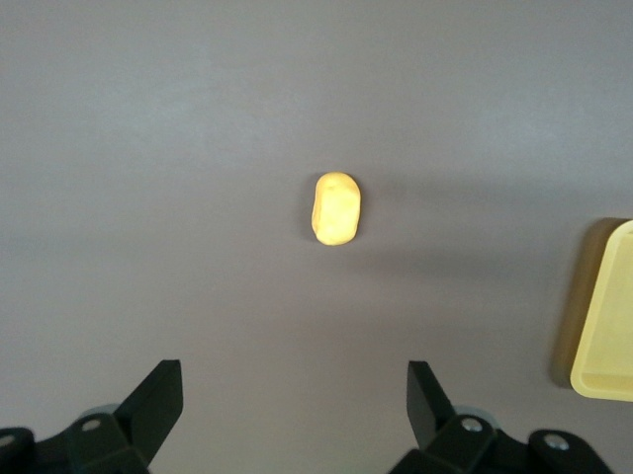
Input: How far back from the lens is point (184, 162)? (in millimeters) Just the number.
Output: 507
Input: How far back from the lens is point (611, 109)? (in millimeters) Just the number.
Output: 478
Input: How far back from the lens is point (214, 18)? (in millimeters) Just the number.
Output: 465
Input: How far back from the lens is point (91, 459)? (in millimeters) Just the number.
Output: 91
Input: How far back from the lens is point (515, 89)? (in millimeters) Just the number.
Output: 475
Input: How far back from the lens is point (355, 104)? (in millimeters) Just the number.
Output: 484
